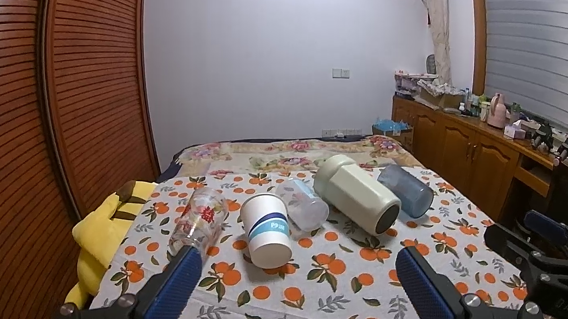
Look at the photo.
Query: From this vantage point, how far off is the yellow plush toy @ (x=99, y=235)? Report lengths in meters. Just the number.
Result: 0.406
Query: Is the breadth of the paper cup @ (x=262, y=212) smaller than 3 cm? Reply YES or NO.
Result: NO
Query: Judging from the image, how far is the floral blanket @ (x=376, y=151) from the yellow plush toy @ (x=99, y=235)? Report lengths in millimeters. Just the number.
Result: 1427
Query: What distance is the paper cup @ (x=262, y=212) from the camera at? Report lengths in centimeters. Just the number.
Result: 31.0
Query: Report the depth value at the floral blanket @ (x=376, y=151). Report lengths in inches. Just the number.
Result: 57.1
